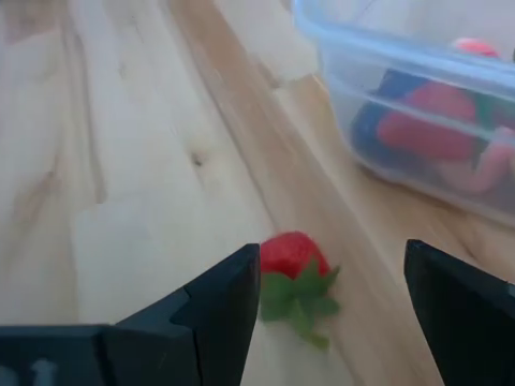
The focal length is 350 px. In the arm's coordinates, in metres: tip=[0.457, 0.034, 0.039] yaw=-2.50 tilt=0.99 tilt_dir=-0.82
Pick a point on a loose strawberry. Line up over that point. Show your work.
Loose strawberry: at (292, 263)
Where the gripper would land: (336, 280)
Error right in the image ≈ -0.014 m
Error up in the image ≈ 0.003 m
Image right, in the arm's axes = (cos(yaw), sin(yaw)) = (cos(-2.50), sin(-2.50)) = (-0.801, -0.598)
Image up, in the arm's axes = (-sin(yaw), cos(yaw)) = (0.598, -0.801)
Move = error right × image right + error up × image up = -0.014 × (-0.801, -0.598) + 0.003 × (0.598, -0.801) = (0.013, 0.006) m
New position = tip + move = (0.457, 0.034) + (0.013, 0.006) = (0.470, 0.040) m
Length of the move = √(0.013² + 0.006²) = 0.014 m
Lined up to begin with (within 0.02 m)? 0.014 < 0.02, so yes
